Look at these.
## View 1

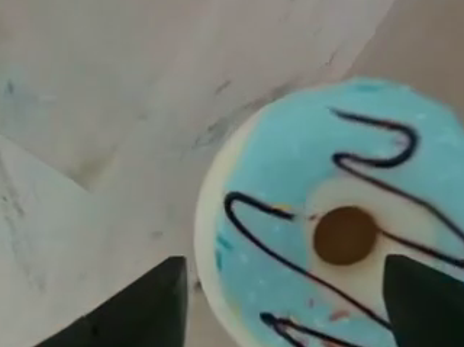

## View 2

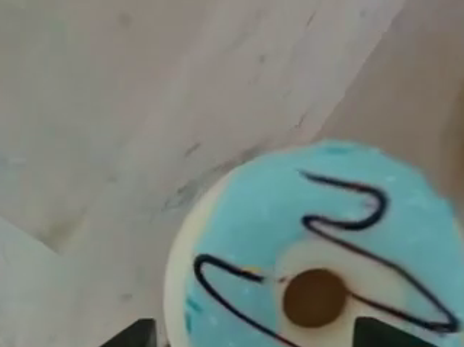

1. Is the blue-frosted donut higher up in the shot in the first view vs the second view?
Yes
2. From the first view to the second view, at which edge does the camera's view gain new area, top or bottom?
Top
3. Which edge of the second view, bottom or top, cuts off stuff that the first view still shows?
Bottom
